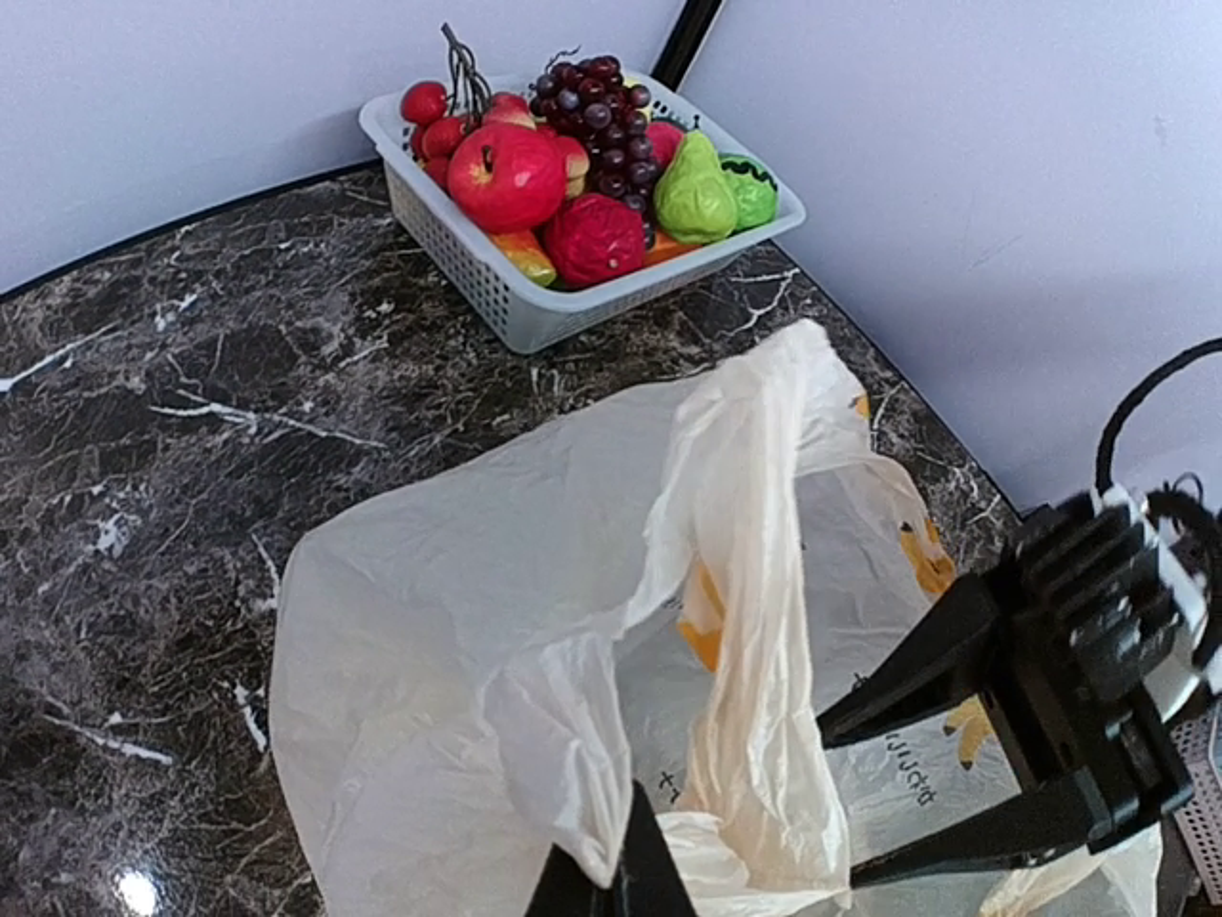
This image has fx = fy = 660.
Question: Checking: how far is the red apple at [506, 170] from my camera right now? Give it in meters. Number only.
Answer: 0.37

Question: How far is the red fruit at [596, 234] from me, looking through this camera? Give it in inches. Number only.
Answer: 17

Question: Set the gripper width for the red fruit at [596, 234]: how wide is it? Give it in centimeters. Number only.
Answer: 7

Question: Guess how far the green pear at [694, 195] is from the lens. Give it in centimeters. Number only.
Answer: 45

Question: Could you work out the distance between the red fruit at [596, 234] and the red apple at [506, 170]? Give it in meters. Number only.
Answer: 0.08

